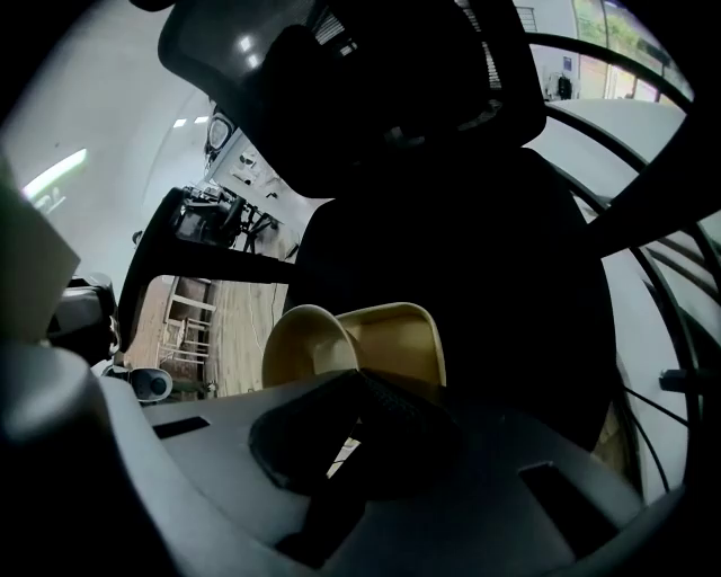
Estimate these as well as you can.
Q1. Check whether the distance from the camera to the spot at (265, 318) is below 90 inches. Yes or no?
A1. yes

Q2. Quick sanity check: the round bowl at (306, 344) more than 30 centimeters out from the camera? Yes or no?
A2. no

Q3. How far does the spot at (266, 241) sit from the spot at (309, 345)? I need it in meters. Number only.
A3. 1.895

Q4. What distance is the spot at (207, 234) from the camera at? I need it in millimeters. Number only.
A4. 1377

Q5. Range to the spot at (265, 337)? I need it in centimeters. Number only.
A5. 123.1

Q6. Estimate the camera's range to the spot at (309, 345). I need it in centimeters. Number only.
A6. 15.6

